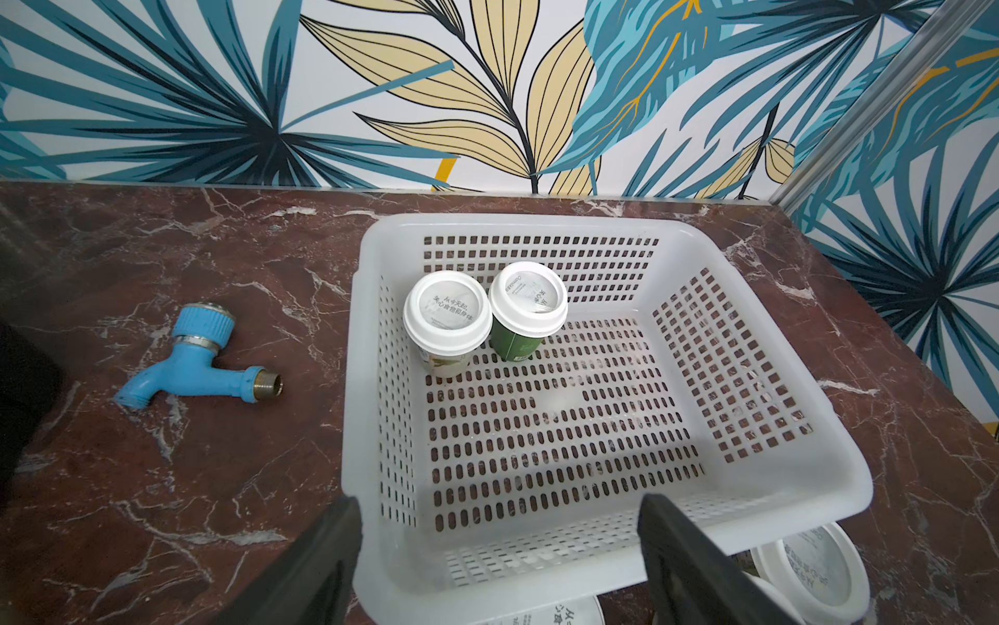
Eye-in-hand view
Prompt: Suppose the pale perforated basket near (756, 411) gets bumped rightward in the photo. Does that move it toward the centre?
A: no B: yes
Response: A

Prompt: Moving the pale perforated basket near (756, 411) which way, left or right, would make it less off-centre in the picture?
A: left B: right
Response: A

